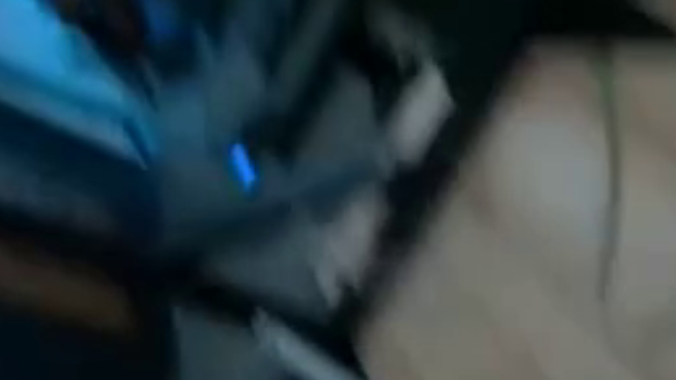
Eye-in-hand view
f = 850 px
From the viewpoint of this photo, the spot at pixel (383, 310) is 35.3 in away.
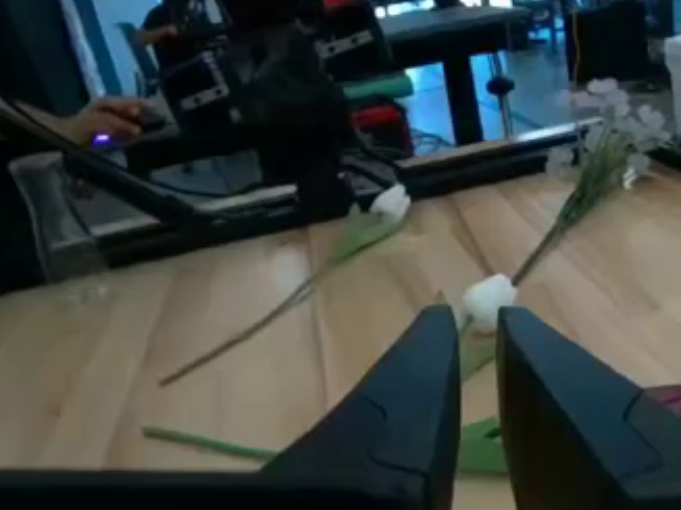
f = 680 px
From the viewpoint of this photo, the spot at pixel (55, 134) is 28.0 in away.
